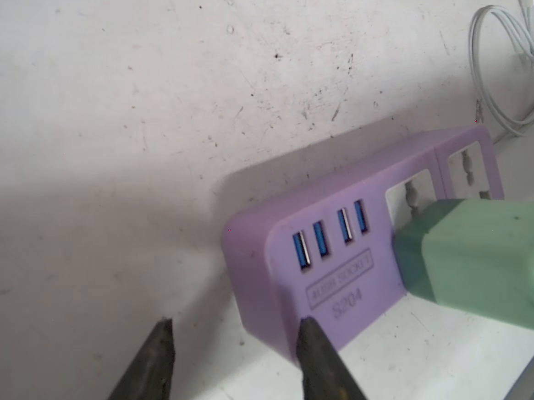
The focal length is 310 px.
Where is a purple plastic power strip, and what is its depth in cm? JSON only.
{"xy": [346, 287], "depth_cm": 11.0}
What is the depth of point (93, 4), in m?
0.107
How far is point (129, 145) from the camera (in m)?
0.109
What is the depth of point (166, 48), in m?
0.118
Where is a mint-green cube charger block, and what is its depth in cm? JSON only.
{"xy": [492, 258], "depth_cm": 9.5}
